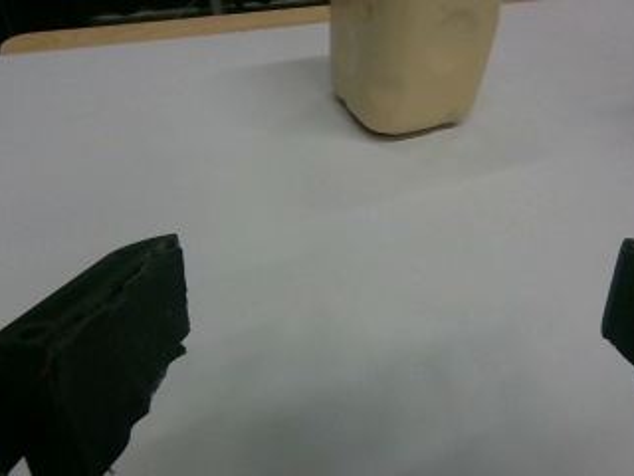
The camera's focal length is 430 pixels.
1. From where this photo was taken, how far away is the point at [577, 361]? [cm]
around 17.0 centimeters
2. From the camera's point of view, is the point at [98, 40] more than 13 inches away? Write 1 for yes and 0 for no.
1
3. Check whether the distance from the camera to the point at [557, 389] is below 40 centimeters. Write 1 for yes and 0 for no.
1
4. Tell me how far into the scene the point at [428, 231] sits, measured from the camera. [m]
around 0.221 meters
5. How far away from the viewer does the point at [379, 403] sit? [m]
around 0.160 meters
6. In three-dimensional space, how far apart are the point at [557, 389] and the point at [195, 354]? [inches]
around 5.7 inches
